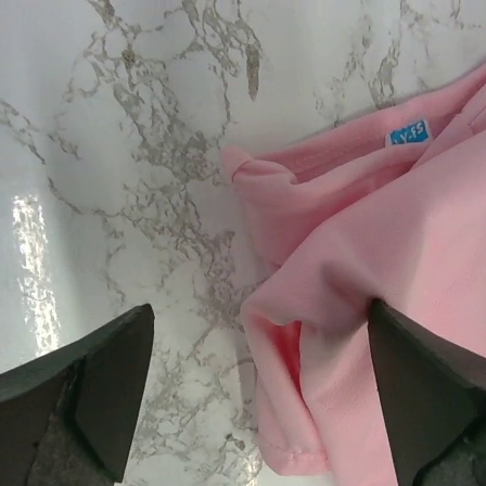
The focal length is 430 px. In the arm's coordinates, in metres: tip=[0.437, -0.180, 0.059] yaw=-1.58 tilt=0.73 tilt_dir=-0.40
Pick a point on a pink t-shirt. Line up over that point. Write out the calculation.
Pink t-shirt: at (469, 222)
Spot straight below the gripper: (254, 310)
Offset right in the picture ≈ 0.086 m
Offset up in the picture ≈ 0.029 m
Picture right, in the arm's axes = (cos(yaw), sin(yaw)) = (cos(-1.58), sin(-1.58)) = (-0.009, -1.000)
Picture up, in the arm's axes = (-sin(yaw), cos(yaw)) = (1.000, -0.009)
Move = offset right * picture right + offset up * picture up = 0.086 * (-0.009, -1.000) + 0.029 * (1.000, -0.009) = (0.028, -0.086) m
Goal = tip + move = (0.437, -0.180) + (0.028, -0.086) = (0.465, -0.266) m
Distance to move = sqrt(0.028^2 + (-0.086)^2) = 0.090 m
Lined up already (within 0.02 m)? 0.090 >= 0.02, so no
